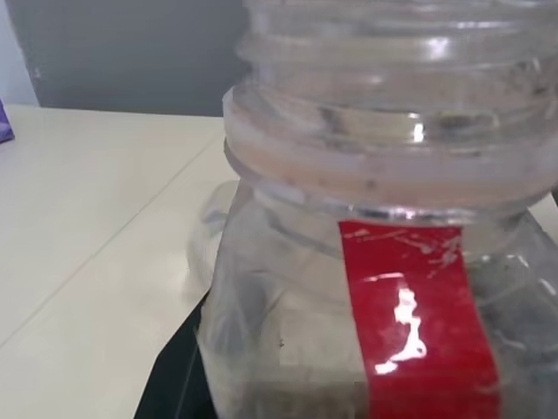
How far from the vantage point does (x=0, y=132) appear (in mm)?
676

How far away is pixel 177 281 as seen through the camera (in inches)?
14.43

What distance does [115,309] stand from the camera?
0.34 metres

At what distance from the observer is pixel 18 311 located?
35.2 centimetres

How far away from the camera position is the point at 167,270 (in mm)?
379

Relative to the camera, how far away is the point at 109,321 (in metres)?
0.33

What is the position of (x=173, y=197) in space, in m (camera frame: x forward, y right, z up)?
(0.493, -0.107, 0.013)

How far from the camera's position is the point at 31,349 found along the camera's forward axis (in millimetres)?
317

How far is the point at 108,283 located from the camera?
0.37 m

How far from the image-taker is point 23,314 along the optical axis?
349 mm
